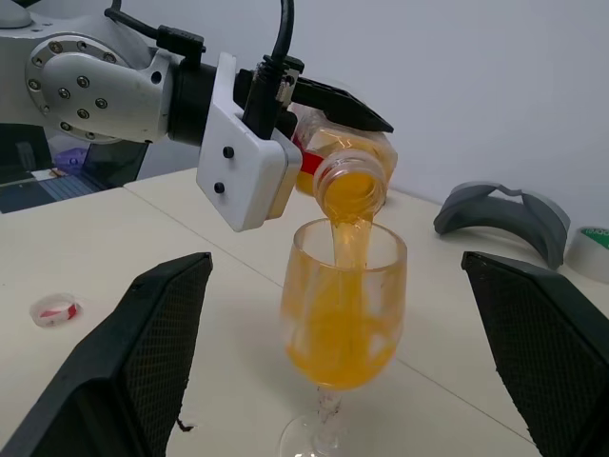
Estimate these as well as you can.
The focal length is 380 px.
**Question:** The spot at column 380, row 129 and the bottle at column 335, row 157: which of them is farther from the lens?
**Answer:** the spot at column 380, row 129

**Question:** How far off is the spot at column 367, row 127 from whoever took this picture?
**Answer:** roughly 23.4 cm

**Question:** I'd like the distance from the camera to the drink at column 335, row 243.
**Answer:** roughly 20.7 cm

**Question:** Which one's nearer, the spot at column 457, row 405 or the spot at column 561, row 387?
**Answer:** the spot at column 561, row 387

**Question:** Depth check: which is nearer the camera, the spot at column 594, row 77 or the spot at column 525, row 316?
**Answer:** the spot at column 525, row 316

